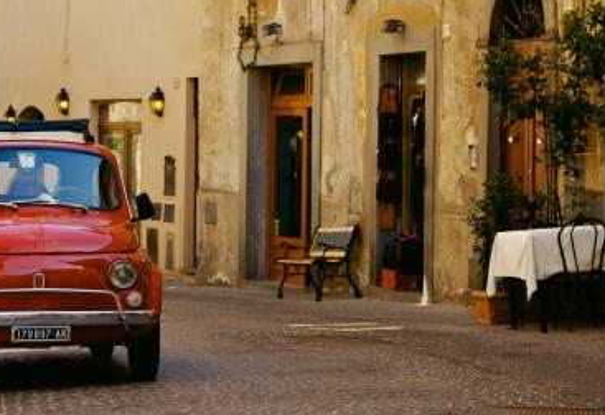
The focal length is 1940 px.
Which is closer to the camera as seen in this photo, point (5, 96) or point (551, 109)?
point (551, 109)

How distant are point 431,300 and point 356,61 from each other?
349 centimetres

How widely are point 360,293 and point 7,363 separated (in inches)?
339

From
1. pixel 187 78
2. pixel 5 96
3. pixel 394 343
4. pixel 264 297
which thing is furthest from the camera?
pixel 5 96

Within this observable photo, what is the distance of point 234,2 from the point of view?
2635cm

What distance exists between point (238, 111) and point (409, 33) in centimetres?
516

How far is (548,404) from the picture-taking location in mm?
11195

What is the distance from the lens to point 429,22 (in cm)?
2098

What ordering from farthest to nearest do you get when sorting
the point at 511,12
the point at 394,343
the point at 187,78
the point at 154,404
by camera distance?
the point at 187,78
the point at 511,12
the point at 394,343
the point at 154,404

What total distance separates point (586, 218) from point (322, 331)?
256 cm

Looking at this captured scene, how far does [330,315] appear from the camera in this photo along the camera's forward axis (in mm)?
19383

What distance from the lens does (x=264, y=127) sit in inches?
1017

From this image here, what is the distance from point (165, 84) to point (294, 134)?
4262mm

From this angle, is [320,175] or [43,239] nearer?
[43,239]

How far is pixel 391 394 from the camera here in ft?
38.1

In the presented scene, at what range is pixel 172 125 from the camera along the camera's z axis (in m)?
28.7

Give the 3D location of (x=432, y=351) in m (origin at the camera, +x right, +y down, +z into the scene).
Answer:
(0.97, 1.08, 14.49)

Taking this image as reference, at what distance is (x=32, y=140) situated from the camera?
1364cm

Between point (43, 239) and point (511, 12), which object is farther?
point (511, 12)

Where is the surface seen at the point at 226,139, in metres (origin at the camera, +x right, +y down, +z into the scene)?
(-1.03, -0.93, 26.36)

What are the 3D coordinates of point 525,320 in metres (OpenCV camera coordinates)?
(1.94, 0.98, 16.87)

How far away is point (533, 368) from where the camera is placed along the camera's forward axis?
1331 centimetres

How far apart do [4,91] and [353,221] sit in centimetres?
1426
